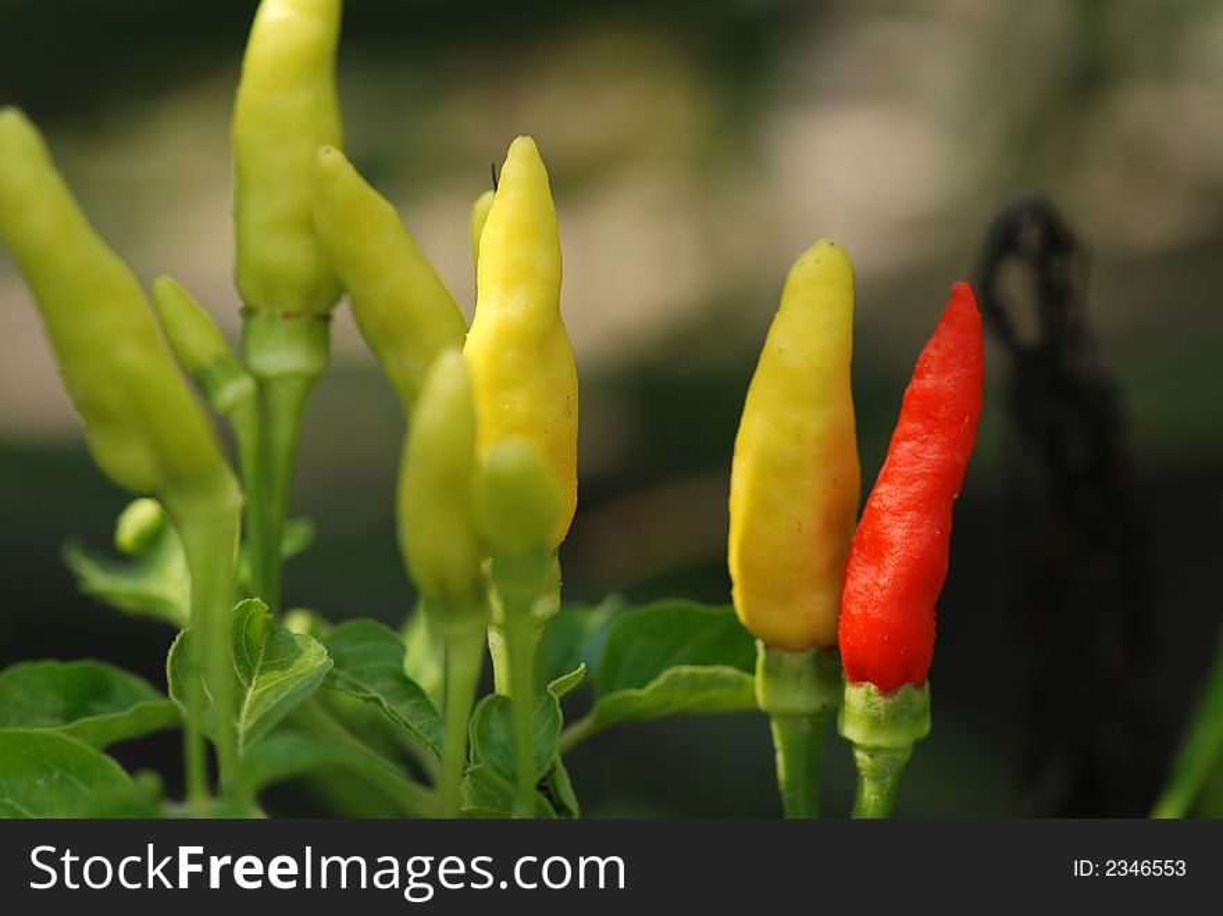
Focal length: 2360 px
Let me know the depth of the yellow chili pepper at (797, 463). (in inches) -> About 7.2 inches
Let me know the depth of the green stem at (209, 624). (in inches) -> About 6.8 inches
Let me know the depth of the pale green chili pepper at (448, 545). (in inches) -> About 6.5 inches
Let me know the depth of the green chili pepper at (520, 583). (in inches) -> About 6.7 inches
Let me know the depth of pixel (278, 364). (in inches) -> About 7.7 inches
